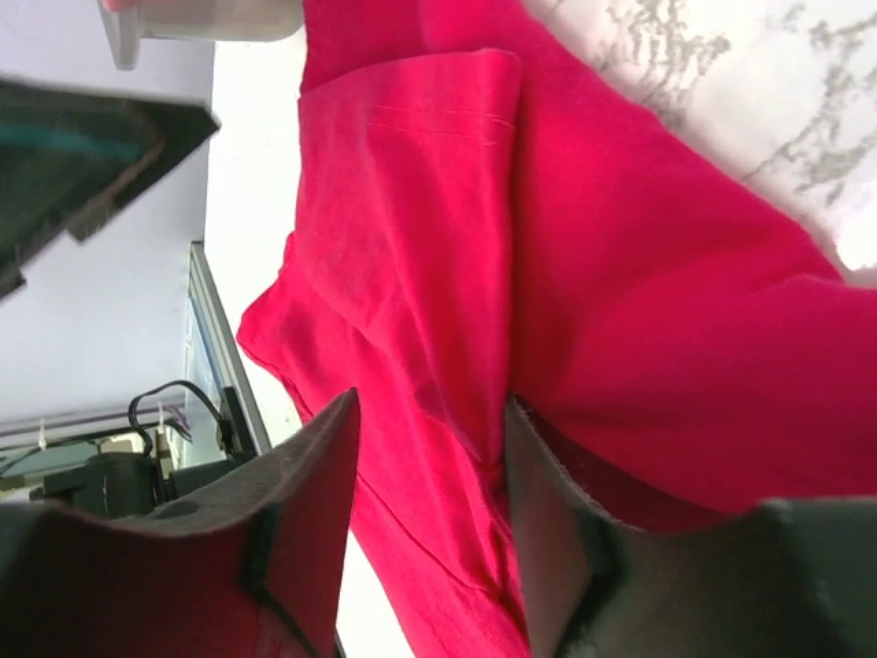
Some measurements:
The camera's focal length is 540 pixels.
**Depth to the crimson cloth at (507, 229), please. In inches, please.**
I'd say 5.7 inches.

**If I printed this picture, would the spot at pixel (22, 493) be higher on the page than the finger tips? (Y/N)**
N.

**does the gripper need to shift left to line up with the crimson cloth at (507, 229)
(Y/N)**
N

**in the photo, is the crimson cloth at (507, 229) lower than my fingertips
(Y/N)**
N.

